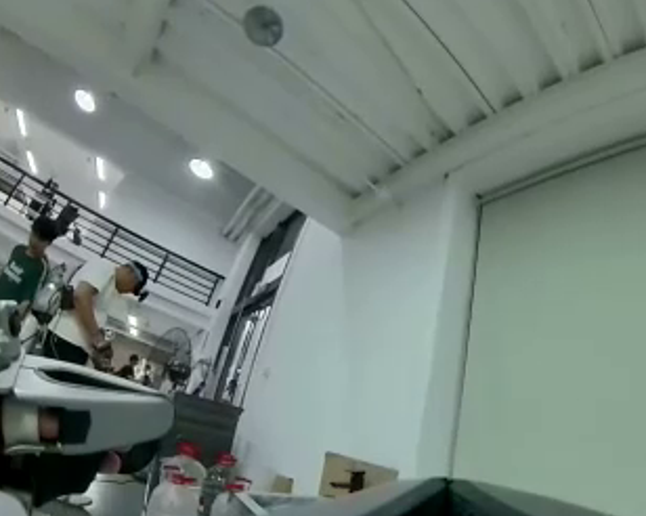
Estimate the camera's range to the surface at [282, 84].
From the lens, the surface at [282, 84] is about 206.5 centimeters away.
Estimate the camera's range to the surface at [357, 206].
From the lens, the surface at [357, 206] is about 263.8 centimeters away.
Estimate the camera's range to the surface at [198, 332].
From the lens, the surface at [198, 332] is about 808.1 centimeters away.
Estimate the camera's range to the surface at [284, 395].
From the lens, the surface at [284, 395] is about 235.9 centimeters away.
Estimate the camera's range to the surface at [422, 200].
From the lens, the surface at [422, 200] is about 202.3 centimeters away.
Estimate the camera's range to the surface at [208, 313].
From the lens, the surface at [208, 313] is about 779.1 centimeters away.
